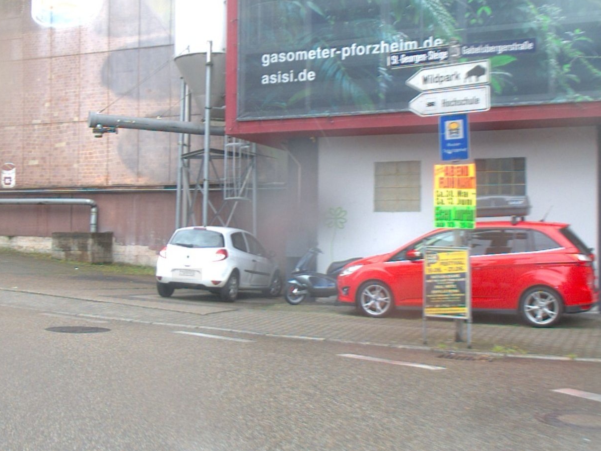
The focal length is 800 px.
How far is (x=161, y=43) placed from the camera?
27196 millimetres

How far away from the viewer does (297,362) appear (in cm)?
846

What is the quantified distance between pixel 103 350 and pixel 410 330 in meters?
5.11

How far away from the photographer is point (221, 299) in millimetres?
16523

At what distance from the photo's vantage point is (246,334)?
37.3 feet

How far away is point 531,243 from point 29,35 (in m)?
22.2

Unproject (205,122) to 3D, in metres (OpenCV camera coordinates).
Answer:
(-2.85, -2.93, 23.84)

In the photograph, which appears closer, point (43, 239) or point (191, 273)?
point (191, 273)

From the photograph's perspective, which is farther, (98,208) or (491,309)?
(98,208)

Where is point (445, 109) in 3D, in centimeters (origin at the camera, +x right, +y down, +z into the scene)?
(206, -157, 1145)

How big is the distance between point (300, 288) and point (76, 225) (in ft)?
47.3

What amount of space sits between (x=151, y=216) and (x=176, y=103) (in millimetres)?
3766

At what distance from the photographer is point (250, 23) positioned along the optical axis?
647 inches

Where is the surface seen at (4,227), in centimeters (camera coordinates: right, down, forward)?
(-1095, 6, 2927)

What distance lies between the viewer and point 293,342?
35.1ft

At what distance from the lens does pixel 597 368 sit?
9.01m

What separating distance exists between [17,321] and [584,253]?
8916 millimetres

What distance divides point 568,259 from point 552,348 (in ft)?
8.97

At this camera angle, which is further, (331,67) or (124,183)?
(124,183)

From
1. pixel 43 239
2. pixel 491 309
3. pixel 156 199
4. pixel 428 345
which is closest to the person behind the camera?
pixel 428 345

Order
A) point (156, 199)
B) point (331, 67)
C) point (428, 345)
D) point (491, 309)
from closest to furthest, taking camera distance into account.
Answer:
point (428, 345) → point (491, 309) → point (331, 67) → point (156, 199)

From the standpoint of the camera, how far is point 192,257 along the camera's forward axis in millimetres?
16437

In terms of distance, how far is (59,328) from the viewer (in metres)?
11.3
